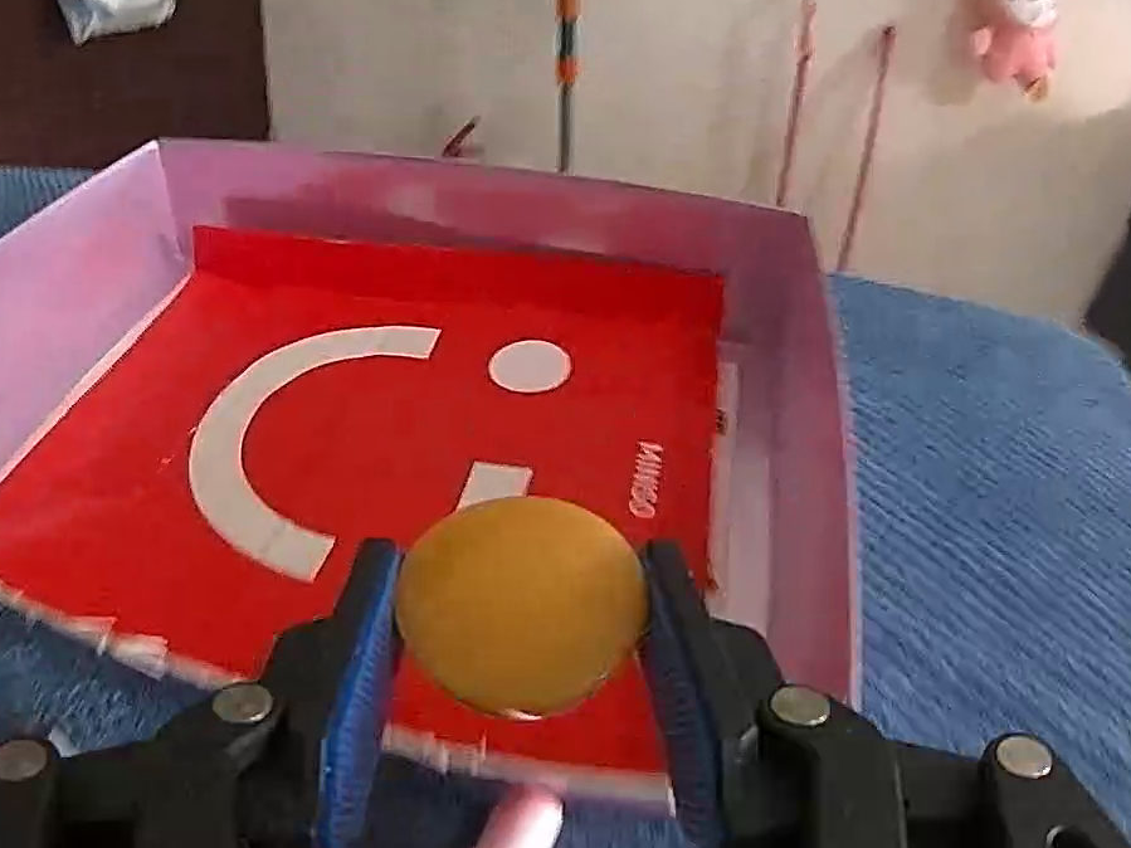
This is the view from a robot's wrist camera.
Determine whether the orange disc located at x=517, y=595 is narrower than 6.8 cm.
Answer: Yes
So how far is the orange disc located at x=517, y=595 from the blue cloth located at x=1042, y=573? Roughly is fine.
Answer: Roughly 23 cm
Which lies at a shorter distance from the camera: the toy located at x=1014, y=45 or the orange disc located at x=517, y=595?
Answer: The orange disc
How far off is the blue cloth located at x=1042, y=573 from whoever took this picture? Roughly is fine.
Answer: Roughly 23 cm
